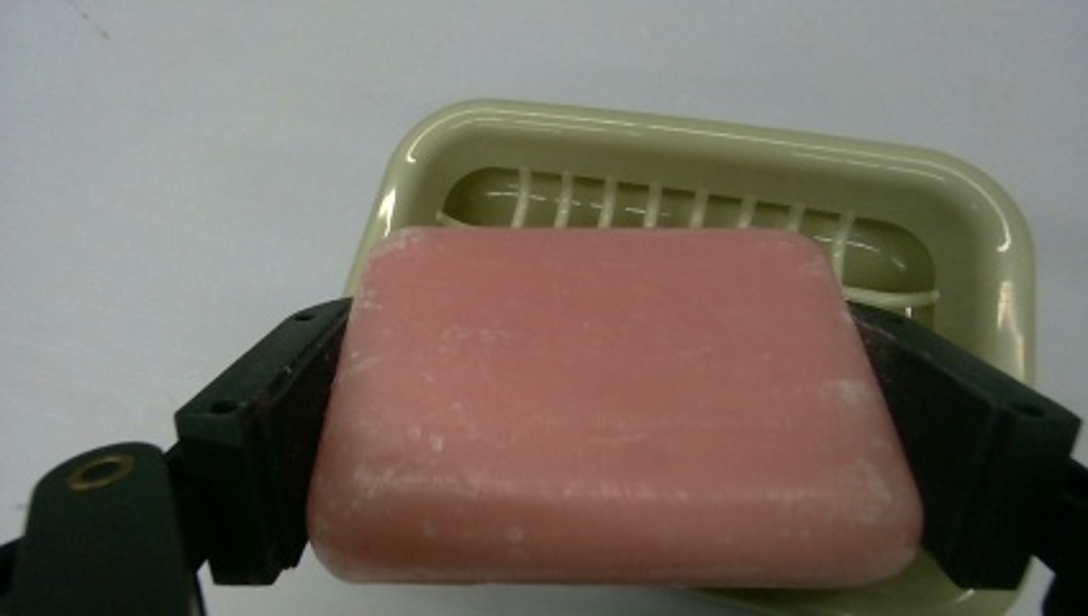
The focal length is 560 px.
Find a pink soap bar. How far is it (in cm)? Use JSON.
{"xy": [609, 422], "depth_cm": 6.7}
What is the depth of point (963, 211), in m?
0.10
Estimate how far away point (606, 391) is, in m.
0.07
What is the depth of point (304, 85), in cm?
17.2
